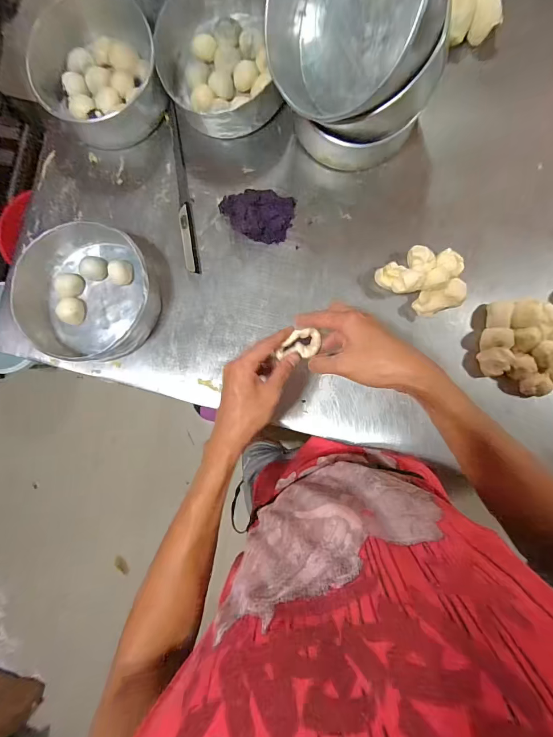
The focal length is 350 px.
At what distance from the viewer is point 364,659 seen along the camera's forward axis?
0.19 meters

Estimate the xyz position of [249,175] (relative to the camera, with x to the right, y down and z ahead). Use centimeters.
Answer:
(-4.5, -32.6, 58.7)

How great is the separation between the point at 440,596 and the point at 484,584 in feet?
0.11

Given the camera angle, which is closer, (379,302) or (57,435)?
(379,302)

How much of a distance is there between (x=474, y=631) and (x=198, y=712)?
154 mm

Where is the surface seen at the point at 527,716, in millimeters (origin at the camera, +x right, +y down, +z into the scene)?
(107, 149, 149)

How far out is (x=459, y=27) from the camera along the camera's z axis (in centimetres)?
53.8

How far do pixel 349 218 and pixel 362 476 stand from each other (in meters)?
0.41

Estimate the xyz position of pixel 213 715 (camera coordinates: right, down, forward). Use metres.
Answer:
(-0.033, 0.184, 0.184)

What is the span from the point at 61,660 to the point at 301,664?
6.613ft

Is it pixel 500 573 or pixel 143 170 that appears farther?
pixel 143 170

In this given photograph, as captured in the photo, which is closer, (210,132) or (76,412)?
(210,132)

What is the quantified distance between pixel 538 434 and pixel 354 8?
25.28 inches

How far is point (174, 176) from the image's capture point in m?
0.60

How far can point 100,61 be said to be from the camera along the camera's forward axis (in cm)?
59.3

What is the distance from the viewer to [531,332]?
506 mm

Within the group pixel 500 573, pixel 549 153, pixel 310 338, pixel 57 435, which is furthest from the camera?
pixel 57 435

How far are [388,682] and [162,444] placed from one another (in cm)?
178.8

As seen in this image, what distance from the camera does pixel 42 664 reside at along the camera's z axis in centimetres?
152.4

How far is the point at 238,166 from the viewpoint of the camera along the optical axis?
589mm

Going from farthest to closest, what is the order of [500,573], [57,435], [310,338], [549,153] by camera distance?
1. [57,435]
2. [549,153]
3. [310,338]
4. [500,573]

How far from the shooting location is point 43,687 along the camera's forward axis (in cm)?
148.6

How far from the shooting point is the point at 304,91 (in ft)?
1.65
